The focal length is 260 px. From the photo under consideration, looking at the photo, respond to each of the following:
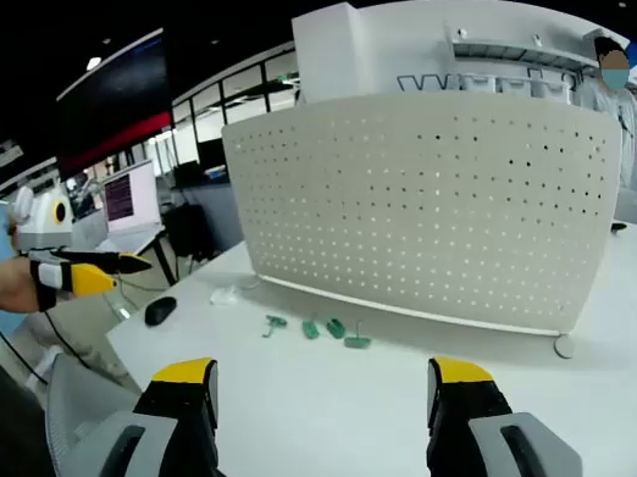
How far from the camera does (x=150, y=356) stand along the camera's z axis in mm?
394

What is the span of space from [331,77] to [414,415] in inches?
115.48

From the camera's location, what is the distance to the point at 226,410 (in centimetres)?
29.5

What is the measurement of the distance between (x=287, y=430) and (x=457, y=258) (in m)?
0.35

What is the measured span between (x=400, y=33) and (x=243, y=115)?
3.03 meters

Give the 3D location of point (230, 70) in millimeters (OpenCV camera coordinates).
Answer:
(-1597, -3030, 3729)

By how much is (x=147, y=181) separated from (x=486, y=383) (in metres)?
0.97

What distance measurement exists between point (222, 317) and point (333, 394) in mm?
297

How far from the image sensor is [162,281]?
2389 mm

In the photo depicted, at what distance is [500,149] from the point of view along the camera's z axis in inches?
10.19

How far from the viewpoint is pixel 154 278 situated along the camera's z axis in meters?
2.45

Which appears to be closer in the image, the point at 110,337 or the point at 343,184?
the point at 343,184

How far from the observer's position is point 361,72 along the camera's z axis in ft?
7.51

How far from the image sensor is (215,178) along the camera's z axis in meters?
2.68

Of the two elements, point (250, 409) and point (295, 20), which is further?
point (295, 20)

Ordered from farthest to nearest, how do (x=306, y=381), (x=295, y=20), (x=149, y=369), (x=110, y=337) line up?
1. (x=295, y=20)
2. (x=110, y=337)
3. (x=149, y=369)
4. (x=306, y=381)

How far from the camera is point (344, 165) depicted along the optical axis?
0.39m

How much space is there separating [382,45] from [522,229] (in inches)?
111.61

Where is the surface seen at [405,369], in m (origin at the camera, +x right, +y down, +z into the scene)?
(0.129, 0.195, 0.334)

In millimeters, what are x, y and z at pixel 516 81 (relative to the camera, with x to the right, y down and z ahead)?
(1540, -1240, 1277)

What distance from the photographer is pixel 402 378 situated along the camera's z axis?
319mm

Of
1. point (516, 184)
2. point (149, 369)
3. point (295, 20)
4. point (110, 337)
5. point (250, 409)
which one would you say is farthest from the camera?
point (295, 20)

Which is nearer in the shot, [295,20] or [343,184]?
[343,184]
